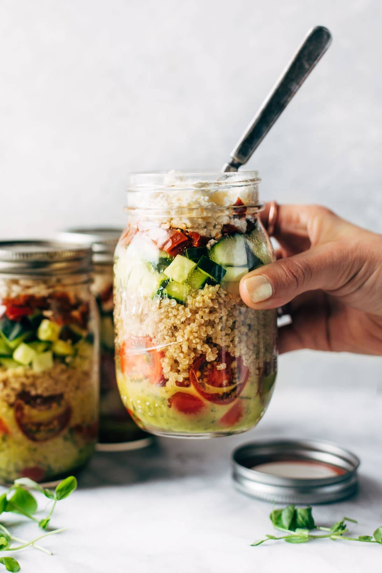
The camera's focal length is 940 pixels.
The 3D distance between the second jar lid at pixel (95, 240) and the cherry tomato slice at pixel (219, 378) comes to 7 inches.
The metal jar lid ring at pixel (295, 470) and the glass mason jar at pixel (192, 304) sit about 6 inches from each other.
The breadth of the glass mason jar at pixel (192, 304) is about 3 inches.
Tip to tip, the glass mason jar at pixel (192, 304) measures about 5 inches.
